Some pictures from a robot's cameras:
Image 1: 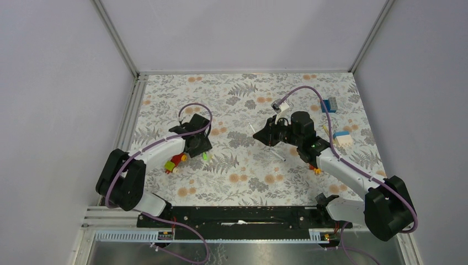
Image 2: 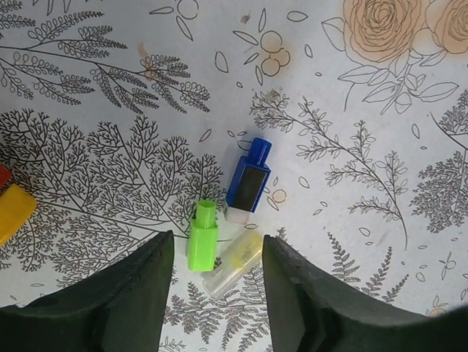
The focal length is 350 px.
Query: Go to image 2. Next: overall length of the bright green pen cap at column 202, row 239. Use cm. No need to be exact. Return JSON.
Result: {"estimate_cm": 4}
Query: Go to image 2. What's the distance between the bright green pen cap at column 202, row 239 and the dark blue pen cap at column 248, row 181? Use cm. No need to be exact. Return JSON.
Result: {"estimate_cm": 4}
